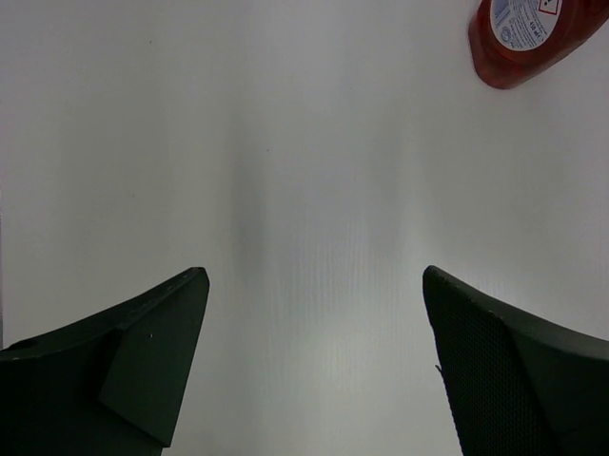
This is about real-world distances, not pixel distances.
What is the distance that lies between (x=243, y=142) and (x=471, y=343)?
0.29m

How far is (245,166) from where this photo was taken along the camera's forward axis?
1.144ft

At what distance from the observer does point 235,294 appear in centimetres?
34.7

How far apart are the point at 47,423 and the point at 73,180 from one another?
1.153ft

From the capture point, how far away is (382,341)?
0.34m

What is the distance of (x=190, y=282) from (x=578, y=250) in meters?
0.35

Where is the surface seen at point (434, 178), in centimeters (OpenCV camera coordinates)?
(11.5, -4.7, 34.1)

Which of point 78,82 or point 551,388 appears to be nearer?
point 551,388

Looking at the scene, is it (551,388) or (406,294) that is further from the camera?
(406,294)

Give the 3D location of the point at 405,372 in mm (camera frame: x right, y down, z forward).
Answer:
(89, 133, 340)

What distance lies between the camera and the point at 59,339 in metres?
0.08

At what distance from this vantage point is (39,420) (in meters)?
0.06

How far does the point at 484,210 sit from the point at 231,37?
0.29m

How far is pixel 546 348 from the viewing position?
0.230 ft

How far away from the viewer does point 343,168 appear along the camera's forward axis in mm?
345

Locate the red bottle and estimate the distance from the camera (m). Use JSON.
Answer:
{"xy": [521, 36], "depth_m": 0.273}

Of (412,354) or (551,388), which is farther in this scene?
(412,354)

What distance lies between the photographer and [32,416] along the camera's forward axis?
6.2 centimetres
